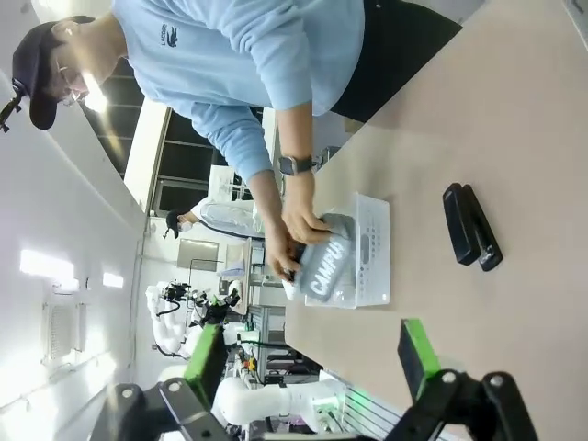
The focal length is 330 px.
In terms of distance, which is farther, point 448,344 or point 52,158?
point 52,158

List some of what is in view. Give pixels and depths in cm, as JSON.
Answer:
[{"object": "stapler", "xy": [470, 227], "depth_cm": 35.5}]

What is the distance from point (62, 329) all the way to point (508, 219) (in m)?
3.08

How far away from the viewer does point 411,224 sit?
54.2 centimetres

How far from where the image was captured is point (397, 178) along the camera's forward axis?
1.965ft

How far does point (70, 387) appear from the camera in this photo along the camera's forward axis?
2250mm

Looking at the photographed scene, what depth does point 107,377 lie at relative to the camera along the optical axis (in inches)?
127.55

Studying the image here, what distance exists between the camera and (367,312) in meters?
0.65

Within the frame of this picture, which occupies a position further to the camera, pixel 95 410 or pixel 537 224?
pixel 95 410

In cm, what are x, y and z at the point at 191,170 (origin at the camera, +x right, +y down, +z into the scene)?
(-166.6, -91.8, 518.2)

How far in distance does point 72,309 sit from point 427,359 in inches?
126.03

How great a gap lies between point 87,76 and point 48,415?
2.66 m

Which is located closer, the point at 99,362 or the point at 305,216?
the point at 305,216

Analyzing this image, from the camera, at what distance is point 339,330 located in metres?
0.77

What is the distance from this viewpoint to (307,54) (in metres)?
0.52

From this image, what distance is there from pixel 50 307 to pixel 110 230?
1.62 meters

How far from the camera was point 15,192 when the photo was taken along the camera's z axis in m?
1.64

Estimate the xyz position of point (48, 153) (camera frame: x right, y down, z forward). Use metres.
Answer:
(-1.909, -0.566, 2.034)
